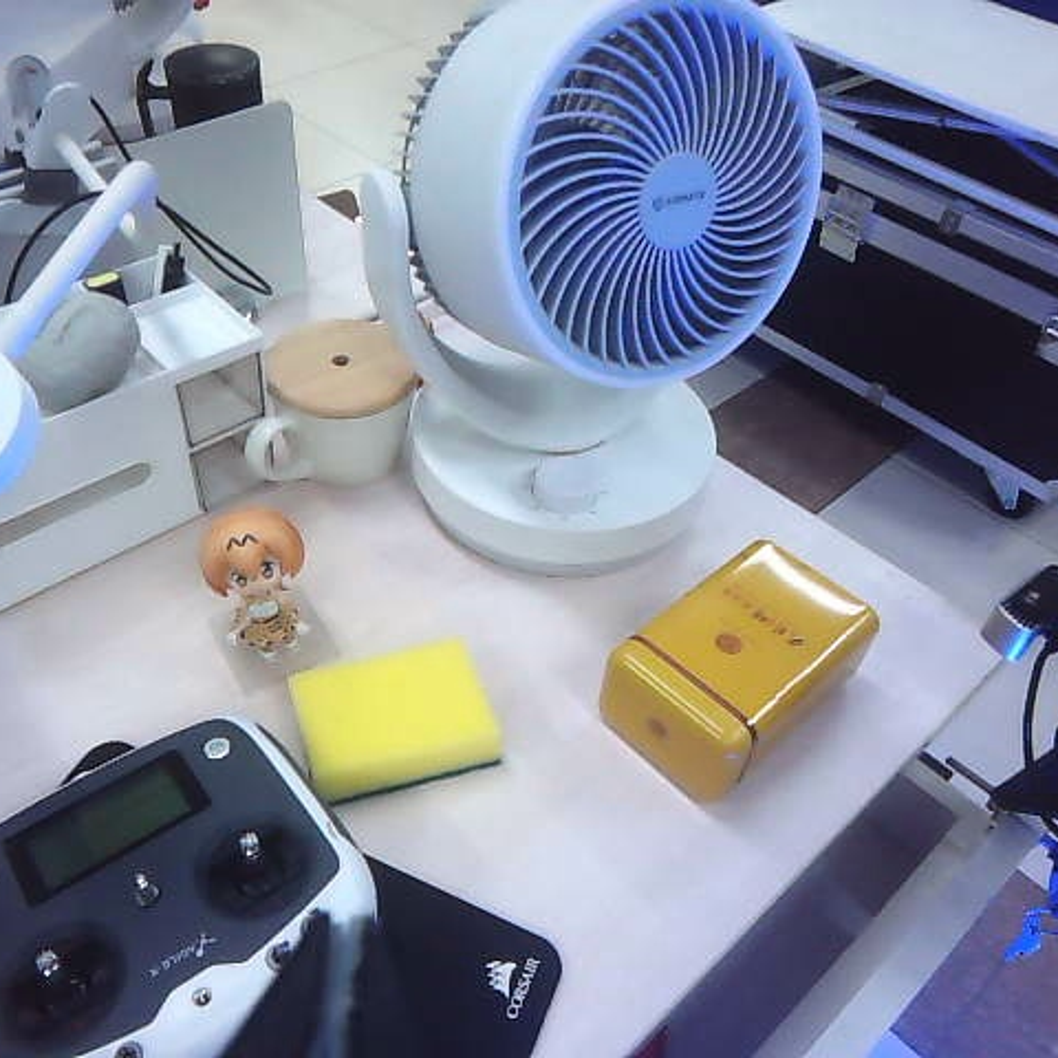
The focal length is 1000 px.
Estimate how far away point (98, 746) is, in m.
0.549
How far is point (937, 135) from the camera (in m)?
1.701
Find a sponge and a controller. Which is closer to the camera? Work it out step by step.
Sponge: at (395, 719), depth ≈ 53.0 cm
Controller: at (137, 882), depth ≈ 43.8 cm
Comparison: 43.8 < 53.0
Answer: controller
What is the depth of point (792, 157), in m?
0.519
